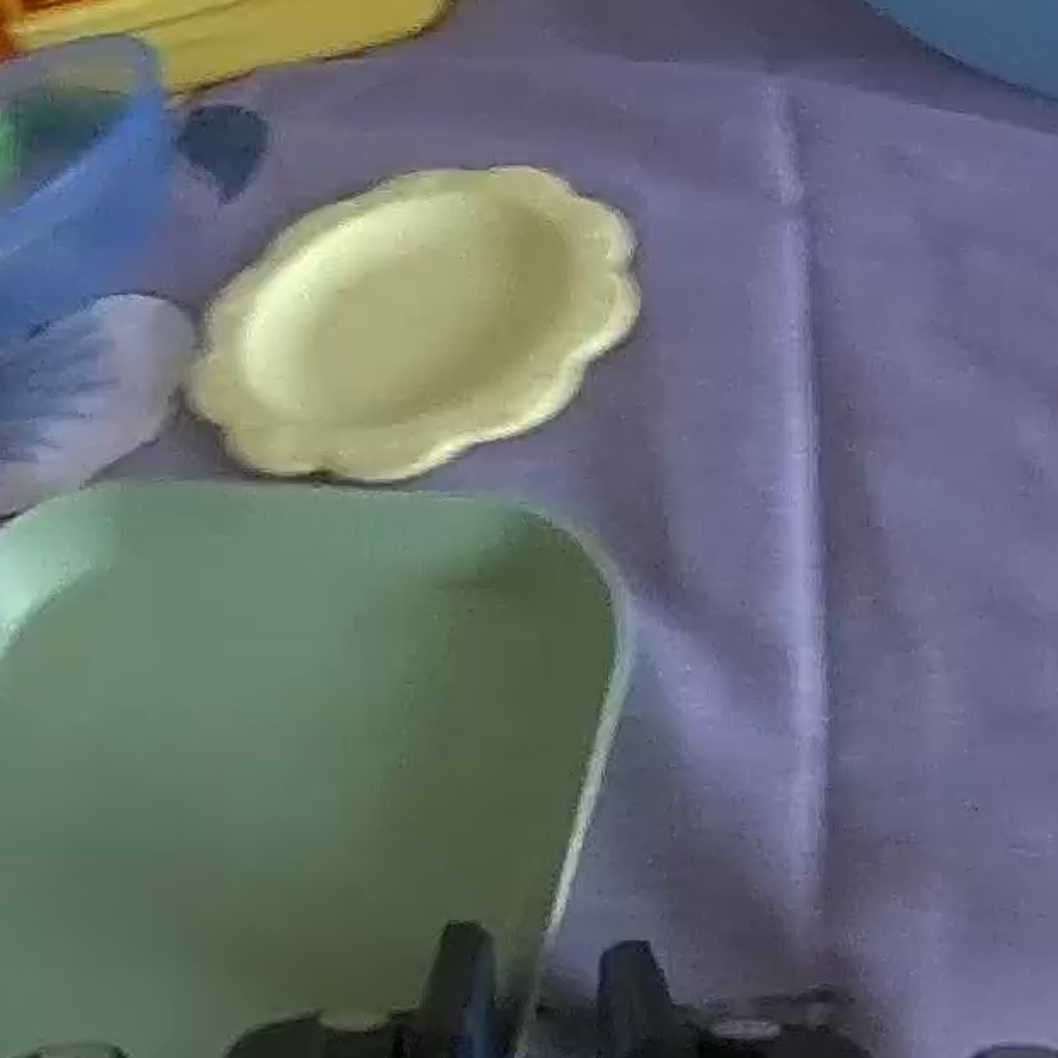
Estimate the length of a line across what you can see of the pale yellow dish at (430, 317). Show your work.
Actual size ≈ 10.1 cm
Edge pixels: (197, 410), (632, 237)
Size in the image = √((632 − 197)² + (410 − 237)²) = 468 px
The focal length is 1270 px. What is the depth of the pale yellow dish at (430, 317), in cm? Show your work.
Depth = focal length × actual size ÷ size in the image = 1270 × 10.1 ÷ 468 = 27.4 cm
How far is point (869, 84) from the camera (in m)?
0.282
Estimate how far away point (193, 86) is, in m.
0.362
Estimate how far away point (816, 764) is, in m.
0.190
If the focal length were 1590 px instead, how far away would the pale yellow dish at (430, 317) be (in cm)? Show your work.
Depth = focal length × actual size ÷ size in the image = 1590 × 10.1 ÷ 468 = 34.3 cm
